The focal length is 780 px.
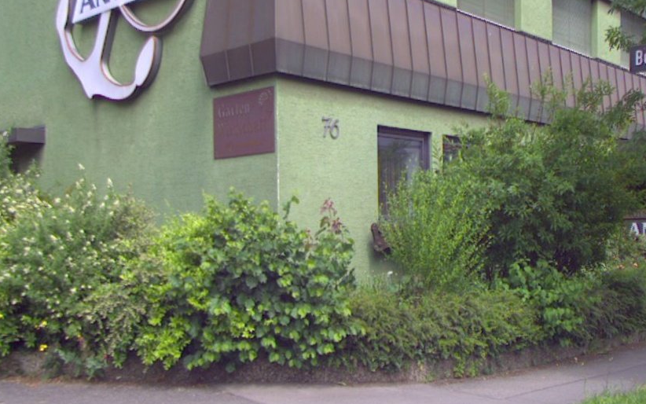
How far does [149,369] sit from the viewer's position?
7.59m

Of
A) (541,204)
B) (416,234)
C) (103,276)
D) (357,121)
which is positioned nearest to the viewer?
(103,276)

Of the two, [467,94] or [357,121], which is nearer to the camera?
[357,121]

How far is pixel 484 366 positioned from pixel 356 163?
3.62 m

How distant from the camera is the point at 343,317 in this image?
7.59 metres

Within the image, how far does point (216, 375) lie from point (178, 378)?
1.21ft

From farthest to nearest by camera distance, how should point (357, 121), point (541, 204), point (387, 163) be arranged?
point (387, 163)
point (357, 121)
point (541, 204)

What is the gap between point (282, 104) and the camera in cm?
996

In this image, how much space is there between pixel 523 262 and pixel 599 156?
66.8 inches

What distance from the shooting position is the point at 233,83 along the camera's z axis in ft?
34.3

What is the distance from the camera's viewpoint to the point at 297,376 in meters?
7.65

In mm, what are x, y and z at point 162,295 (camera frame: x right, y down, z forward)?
(-1497, 844, 7195)

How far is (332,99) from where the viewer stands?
10.7 m

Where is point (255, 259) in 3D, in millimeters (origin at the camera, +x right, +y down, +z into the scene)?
(-621, 520, 7211)

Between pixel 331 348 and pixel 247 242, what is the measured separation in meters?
1.28

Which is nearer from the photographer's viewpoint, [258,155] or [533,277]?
[533,277]

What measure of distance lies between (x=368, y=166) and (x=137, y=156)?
3.61m

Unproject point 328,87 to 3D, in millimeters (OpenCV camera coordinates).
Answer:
(76, -1474, 10618)

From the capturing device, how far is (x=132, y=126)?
39.6 feet

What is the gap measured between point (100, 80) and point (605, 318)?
325 inches

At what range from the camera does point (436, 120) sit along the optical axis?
12.5 metres

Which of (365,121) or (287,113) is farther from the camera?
(365,121)

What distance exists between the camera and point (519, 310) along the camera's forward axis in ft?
29.0
